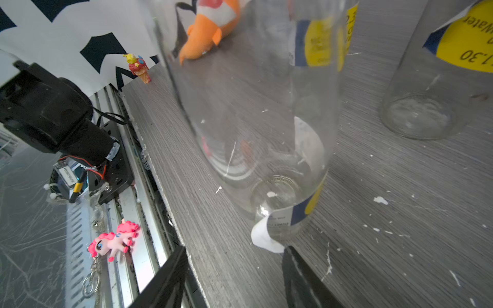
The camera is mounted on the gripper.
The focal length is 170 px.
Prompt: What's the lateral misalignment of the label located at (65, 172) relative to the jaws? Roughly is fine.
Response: 0.29 meters to the left

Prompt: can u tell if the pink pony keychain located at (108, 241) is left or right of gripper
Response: Left

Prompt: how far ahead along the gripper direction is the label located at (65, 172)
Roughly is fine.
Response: 0.18 meters

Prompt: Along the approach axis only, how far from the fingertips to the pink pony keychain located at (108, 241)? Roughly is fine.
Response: 0.08 meters

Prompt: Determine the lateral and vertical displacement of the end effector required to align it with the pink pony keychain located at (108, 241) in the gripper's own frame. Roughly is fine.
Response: 0.16 meters to the left; 0.10 meters down

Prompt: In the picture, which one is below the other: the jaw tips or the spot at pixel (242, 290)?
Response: The spot at pixel (242, 290)

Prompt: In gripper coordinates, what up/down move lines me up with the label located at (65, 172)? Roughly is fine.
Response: 0.07 meters down

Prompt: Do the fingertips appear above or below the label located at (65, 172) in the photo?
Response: Below

